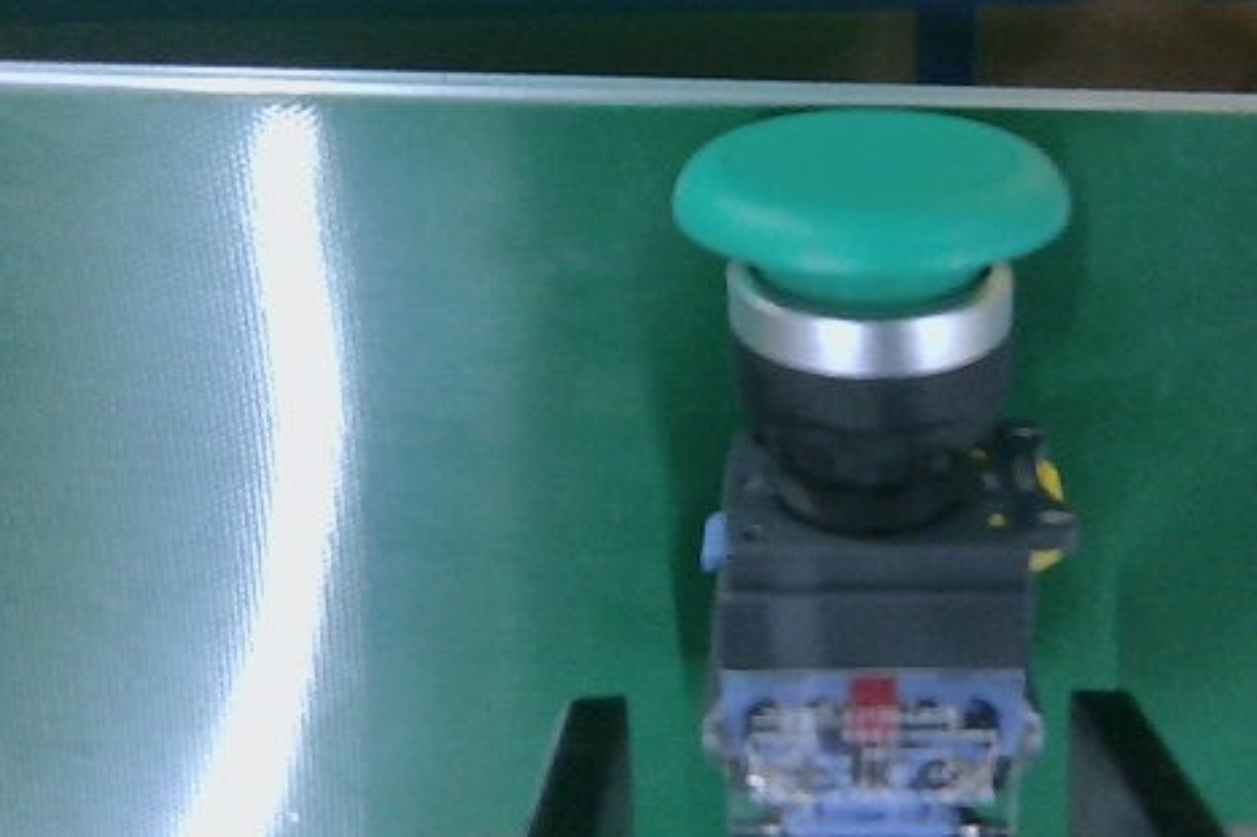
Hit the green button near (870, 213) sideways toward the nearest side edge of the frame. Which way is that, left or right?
right
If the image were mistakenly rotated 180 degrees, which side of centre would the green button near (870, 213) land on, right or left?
left
